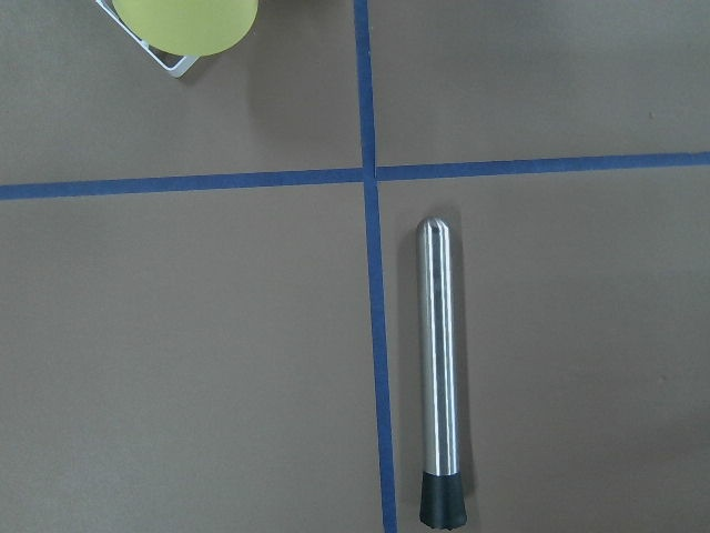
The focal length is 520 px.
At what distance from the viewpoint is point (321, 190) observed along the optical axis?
0.361 metres

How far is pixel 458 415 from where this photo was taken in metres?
0.371

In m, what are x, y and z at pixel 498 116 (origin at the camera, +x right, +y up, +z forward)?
(0.102, 0.109, 0.366)

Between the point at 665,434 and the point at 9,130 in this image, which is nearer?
the point at 9,130

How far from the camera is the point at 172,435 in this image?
36.1cm

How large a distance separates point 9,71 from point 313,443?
0.330 m

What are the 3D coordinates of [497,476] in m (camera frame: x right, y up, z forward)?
(0.103, -0.150, 0.374)

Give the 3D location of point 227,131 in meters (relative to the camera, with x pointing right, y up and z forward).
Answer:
(-0.088, 0.095, 0.357)

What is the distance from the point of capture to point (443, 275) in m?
0.358

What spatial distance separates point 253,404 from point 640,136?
1.107ft

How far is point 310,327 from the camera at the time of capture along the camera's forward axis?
0.364 meters

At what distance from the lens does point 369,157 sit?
0.362 metres

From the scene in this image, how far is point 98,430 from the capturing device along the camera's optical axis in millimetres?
358

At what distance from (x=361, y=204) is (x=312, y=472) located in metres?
0.193

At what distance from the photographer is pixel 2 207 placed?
1.149 ft

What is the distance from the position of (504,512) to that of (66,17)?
46.4 centimetres

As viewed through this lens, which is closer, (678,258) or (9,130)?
(9,130)

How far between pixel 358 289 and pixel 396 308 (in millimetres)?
30

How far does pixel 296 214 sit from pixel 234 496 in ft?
0.668

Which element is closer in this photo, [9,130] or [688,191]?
[9,130]

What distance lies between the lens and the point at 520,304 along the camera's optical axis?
371mm
